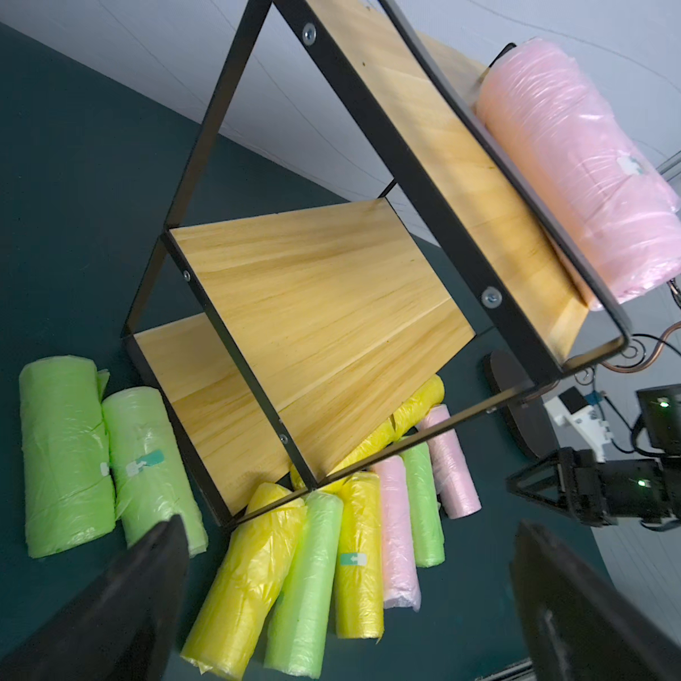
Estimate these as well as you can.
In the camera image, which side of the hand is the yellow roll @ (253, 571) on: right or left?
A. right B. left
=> B
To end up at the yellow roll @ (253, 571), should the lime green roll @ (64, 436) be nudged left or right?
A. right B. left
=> A
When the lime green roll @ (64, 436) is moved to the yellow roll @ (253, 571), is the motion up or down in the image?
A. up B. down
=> B
